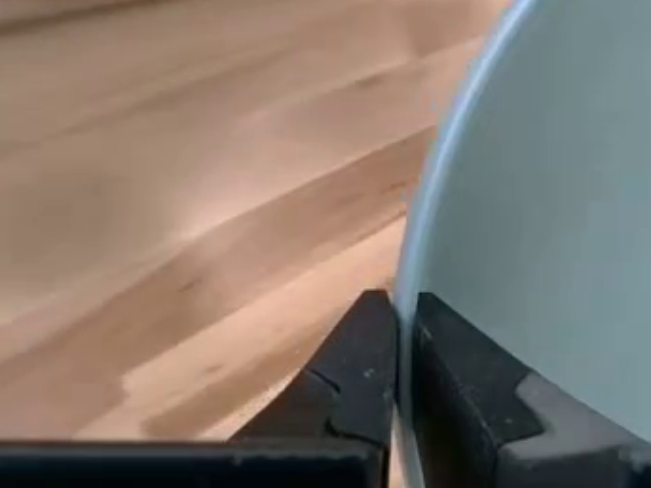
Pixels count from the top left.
distance camera to the spot at (378, 356) = 7.8 cm
estimated depth of the spot at (464, 109) = 10.2 cm
the spot at (395, 78) z-depth = 38.4 cm
farther target (the spot at (249, 226), the spot at (528, 251)) = the spot at (249, 226)
